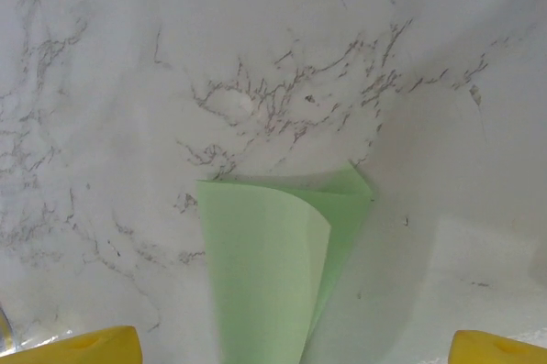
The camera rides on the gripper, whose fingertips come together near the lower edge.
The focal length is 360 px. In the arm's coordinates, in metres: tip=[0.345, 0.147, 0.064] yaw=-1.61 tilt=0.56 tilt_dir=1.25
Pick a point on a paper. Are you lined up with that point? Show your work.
Paper: at (278, 242)
Where the gripper would land: (368, 270)
Gap right in the image ~ -0.037 m
Gap up in the image ~ 0.006 m
Image right, in the arm's axes = (cos(yaw), sin(yaw)) = (cos(-1.61), sin(-1.61)) = (-0.039, -0.999)
Image up, in the arm's axes = (-sin(yaw), cos(yaw)) = (0.999, -0.039)
Move = gap right * image right + gap up * image up = -0.037 * (-0.039, -0.999) + 0.006 * (0.999, -0.039) = (0.007, 0.037) m
New position = tip + move = (0.345, 0.147) + (0.007, 0.037) = (0.352, 0.184) m
Length of the move = sqrt(0.007**2 + 0.037**2) = 0.038 m
Lined up (within 0.02 m)? 0.038 >= 0.02, so no
